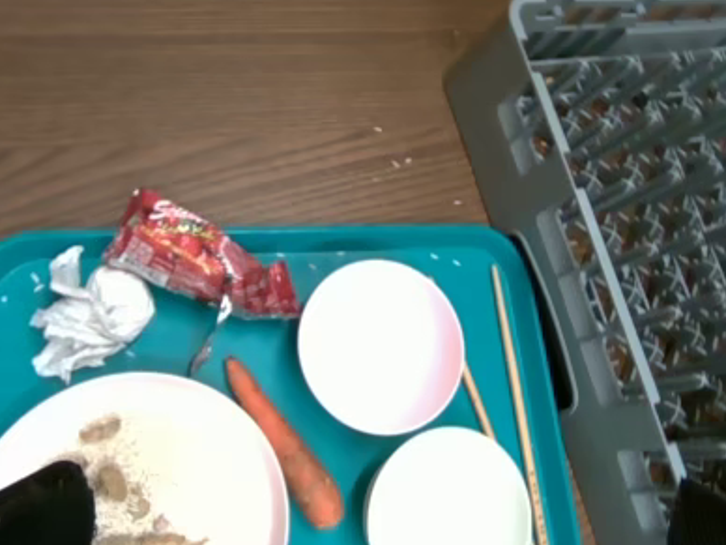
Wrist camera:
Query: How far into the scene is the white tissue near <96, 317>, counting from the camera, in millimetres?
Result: Roughly 373 millimetres from the viewpoint.
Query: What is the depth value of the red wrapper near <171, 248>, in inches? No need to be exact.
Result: 16 inches from the camera.
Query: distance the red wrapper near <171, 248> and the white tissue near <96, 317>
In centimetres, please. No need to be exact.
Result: ~6 centimetres
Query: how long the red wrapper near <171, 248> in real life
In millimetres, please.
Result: Best guess, 127 millimetres.
